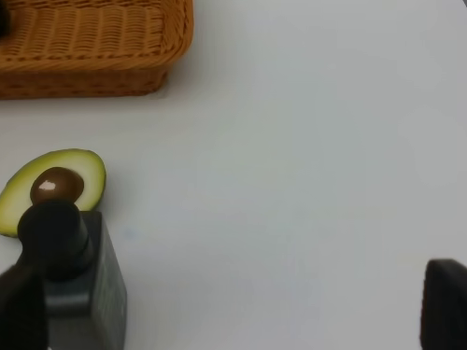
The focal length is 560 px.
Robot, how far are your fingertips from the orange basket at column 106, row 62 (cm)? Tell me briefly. roughly 39.0 cm
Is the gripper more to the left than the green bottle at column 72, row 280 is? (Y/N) N
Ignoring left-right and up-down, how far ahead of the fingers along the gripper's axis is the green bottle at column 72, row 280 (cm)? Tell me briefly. Roughly 15.6 cm.
